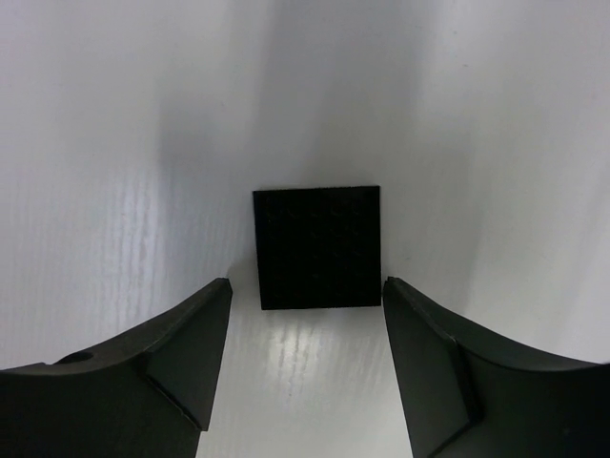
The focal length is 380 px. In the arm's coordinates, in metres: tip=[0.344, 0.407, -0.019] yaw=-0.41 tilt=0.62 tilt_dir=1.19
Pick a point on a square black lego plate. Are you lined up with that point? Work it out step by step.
Square black lego plate: at (318, 236)
Spot straight below the gripper: (304, 288)
Gap right in the image ≈ 0.005 m
Gap up in the image ≈ 0.022 m
Image right, in the arm's axes = (cos(yaw), sin(yaw)) = (cos(-0.41), sin(-0.41)) = (0.917, -0.399)
Image up, in the arm's axes = (-sin(yaw), cos(yaw)) = (0.399, 0.917)
Move = gap right · image right + gap up · image up = 0.005 · (0.917, -0.399) + 0.022 · (0.399, 0.917) = (0.013, 0.018) m
New position = tip + move = (0.344, 0.407) + (0.013, 0.018) = (0.357, 0.425) m
Distance to move = √(0.013² + 0.018²) = 0.022 m
Lined up (within 0.02 m)? 0.022 ≥ 0.02, so no
